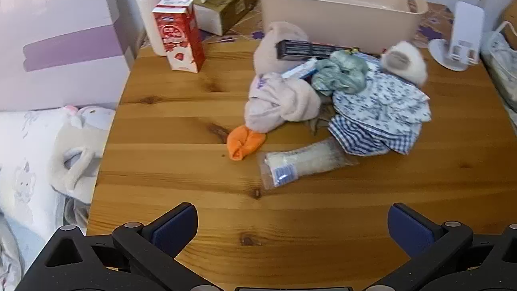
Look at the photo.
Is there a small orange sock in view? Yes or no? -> Yes.
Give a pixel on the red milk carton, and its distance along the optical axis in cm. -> (x=179, y=39), 44.0 cm
